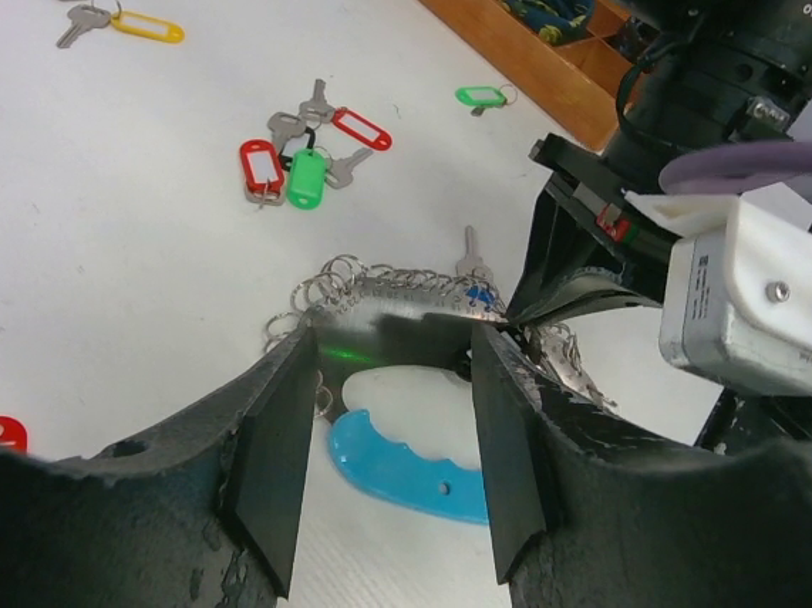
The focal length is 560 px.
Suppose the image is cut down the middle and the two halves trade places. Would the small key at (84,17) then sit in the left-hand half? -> No
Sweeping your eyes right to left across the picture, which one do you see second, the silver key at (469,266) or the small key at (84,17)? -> The small key
